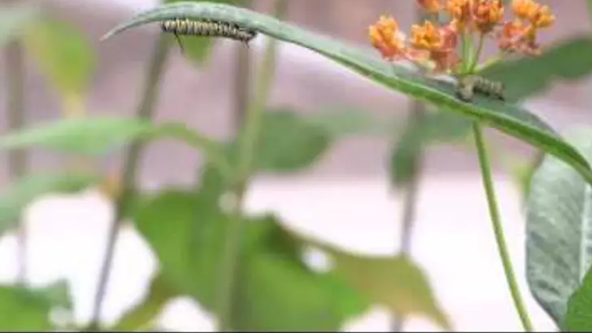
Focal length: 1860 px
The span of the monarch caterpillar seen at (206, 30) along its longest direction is 2.3 cm.
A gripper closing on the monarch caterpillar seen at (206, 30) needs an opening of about 0.4 cm.
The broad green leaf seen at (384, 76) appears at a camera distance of 46.5 cm.
